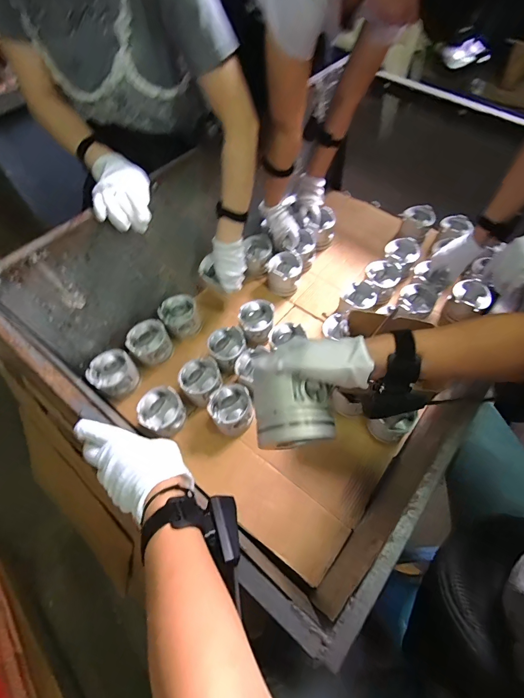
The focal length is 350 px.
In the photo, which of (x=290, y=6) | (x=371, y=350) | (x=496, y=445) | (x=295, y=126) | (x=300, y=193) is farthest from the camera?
(x=300, y=193)

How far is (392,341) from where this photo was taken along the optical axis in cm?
37.2

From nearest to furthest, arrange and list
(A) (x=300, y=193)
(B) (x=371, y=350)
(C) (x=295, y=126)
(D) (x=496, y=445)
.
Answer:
1. (B) (x=371, y=350)
2. (D) (x=496, y=445)
3. (C) (x=295, y=126)
4. (A) (x=300, y=193)

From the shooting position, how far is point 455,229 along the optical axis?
0.991m

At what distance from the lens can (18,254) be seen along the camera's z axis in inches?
24.92

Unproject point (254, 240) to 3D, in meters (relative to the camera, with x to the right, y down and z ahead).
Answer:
(-0.016, -0.311, 1.024)

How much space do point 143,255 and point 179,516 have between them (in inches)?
24.77

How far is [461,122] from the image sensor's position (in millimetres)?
897

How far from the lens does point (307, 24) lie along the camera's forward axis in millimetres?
631

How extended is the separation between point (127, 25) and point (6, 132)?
0.553 m

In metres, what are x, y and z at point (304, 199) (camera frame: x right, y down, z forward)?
(0.131, -0.443, 1.046)

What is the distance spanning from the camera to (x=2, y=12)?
0.659 m

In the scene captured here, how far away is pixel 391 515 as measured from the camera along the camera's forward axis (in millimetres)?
596

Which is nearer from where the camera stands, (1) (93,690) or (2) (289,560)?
(2) (289,560)

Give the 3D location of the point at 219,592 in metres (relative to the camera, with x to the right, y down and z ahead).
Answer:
(-0.032, 0.200, 0.296)

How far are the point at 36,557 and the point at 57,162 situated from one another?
106.9 centimetres

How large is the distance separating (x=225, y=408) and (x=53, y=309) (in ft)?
1.317

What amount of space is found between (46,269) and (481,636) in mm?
767

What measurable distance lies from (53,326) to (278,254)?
1.826 feet

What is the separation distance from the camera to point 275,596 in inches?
14.16

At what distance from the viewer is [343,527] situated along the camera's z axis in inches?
27.73

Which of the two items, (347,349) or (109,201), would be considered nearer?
(347,349)

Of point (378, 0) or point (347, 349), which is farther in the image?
point (378, 0)
